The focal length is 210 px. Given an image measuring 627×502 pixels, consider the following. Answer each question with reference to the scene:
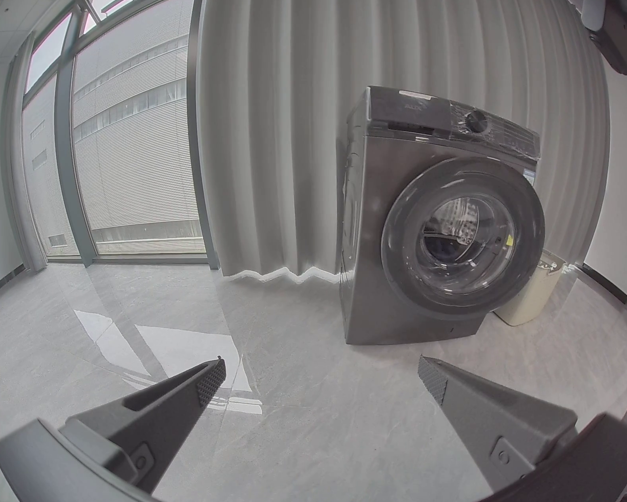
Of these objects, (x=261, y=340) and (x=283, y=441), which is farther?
(x=261, y=340)

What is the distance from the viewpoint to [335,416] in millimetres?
500

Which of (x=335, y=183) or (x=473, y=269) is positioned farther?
(x=335, y=183)

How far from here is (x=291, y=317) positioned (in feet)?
2.986

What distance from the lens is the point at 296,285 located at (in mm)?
1155

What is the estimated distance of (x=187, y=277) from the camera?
3.997 ft

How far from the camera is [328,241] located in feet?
3.670

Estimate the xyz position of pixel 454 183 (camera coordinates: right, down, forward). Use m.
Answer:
(0.380, -0.185, 0.475)

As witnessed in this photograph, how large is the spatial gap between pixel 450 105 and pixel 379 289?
0.555 metres

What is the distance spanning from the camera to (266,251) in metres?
1.152

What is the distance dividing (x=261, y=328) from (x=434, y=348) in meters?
0.734

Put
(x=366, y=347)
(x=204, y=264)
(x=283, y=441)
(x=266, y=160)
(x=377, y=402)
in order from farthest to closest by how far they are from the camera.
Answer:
(x=204, y=264) > (x=266, y=160) > (x=366, y=347) > (x=377, y=402) > (x=283, y=441)

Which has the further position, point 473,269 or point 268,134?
point 268,134

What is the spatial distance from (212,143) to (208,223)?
469mm

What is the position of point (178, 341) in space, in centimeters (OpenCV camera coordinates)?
(-58.0, 38.6, 73.8)

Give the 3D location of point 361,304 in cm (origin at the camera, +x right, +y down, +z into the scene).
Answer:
(15.8, 17.5, 64.7)

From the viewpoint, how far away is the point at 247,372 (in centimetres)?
64.0

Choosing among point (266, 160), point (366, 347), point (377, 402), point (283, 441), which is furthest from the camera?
point (266, 160)

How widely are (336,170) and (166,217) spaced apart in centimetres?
123.9

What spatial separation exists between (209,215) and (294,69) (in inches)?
32.79

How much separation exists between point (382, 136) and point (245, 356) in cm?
83.7

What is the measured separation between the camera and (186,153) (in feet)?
3.499

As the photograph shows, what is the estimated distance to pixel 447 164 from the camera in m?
0.453
